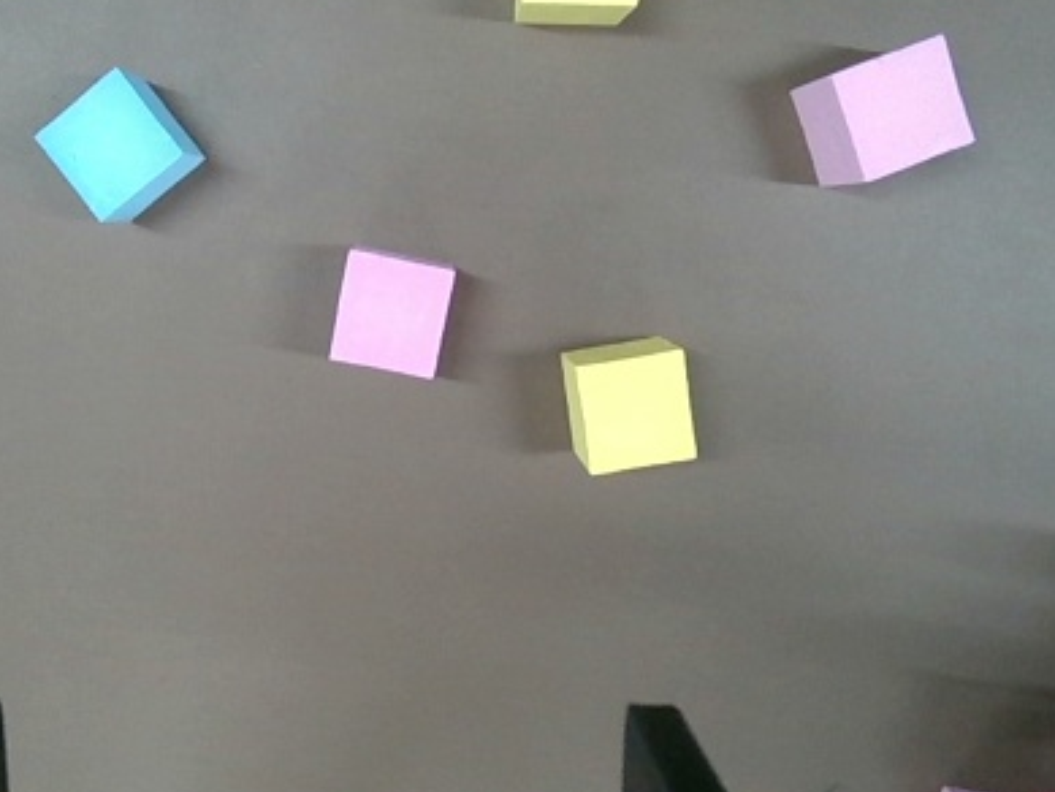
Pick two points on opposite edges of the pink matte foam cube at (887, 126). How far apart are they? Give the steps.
True size ≈ 5.9 cm
Opposite edges: (866, 64), (903, 169)
Size in pixels = sqrt((903 - 866)^2 + (169 - 64)^2) = 111 px
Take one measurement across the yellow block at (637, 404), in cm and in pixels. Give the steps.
True size ≈ 6.4 cm
Opposite edges: (571, 413), (687, 398)
Size in pixels = sqrt((687 - 571)^2 + (413 - 398)^2) = 117 px
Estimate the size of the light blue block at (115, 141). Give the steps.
True size ≈ 6.6 cm
Opposite edges: (80, 98), (158, 195)
Size in pixels = sqrt((158 - 80)^2 + (195 - 98)^2) = 124 px
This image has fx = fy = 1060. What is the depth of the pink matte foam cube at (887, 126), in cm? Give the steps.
Depth = focal length * true size / size in pixels = 1060 * 5.9 / 111 = 56.3 cm
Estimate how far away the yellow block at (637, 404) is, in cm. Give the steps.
Depth = focal length * true size / size in pixels = 1060 * 6.4 / 117 = 58.0 cm
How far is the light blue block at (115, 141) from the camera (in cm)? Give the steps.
Depth = focal length * true size / size in pixels = 1060 * 6.6 / 124 = 56.4 cm
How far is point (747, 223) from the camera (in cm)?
62.4
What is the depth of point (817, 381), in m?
0.64
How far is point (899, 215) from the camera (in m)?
0.62
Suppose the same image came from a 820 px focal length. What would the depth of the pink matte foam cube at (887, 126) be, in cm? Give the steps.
Depth = focal length * true size / size in pixels = 820 * 5.9 / 111 = 43.6 cm
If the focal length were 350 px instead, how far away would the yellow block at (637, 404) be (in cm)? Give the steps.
Depth = focal length * true size / size in pixels = 350 * 6.4 / 117 = 19.1 cm
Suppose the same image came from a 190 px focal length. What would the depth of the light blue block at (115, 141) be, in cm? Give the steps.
Depth = focal length * true size / size in pixels = 190 * 6.6 / 124 = 10.1 cm
